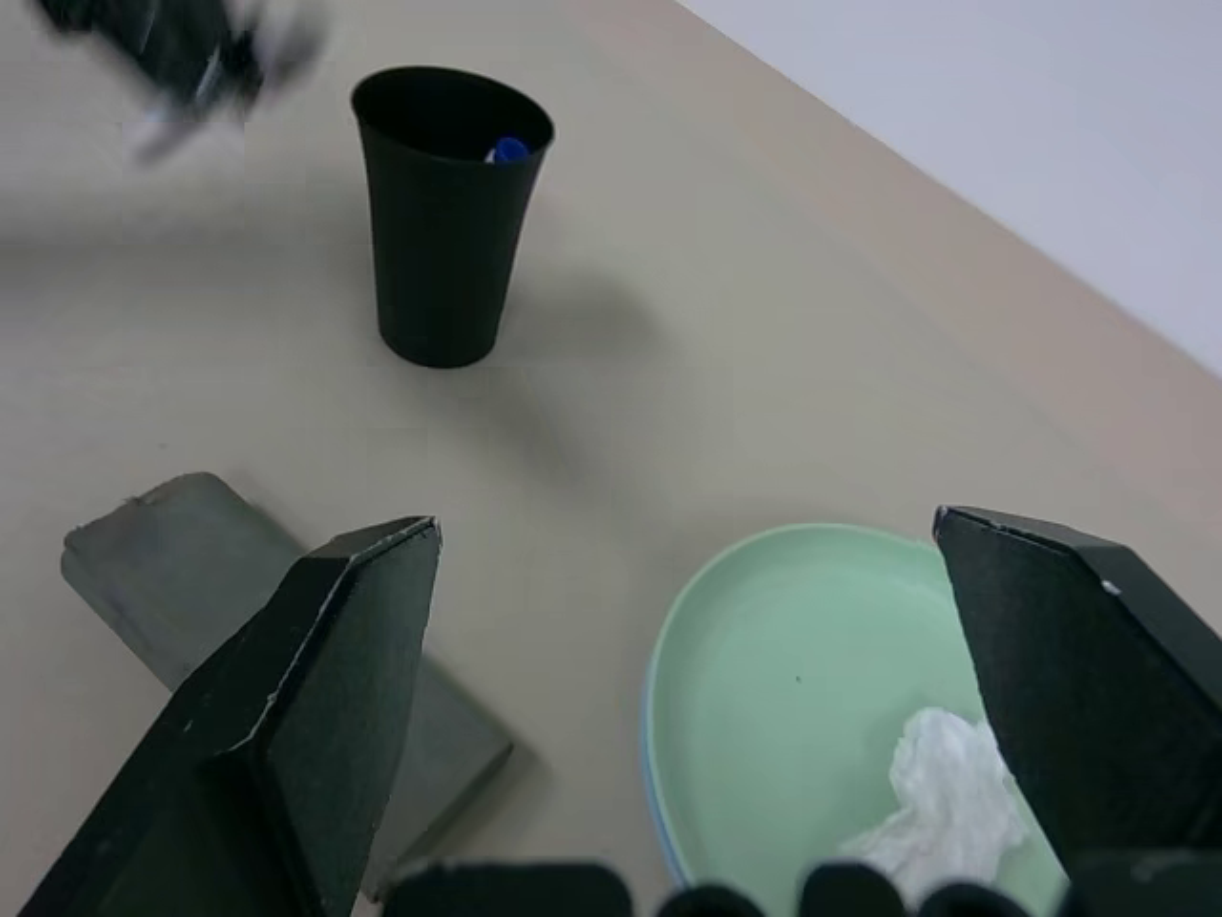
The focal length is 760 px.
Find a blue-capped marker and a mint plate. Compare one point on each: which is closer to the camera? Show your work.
Blue-capped marker: at (506, 148), depth ~ 32.2 cm
Mint plate: at (804, 669), depth ~ 29.1 cm
Depths: 29.1 < 32.2
Closer to the camera: mint plate
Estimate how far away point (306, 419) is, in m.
0.326
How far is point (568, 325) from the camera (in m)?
0.409
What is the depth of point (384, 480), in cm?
31.3
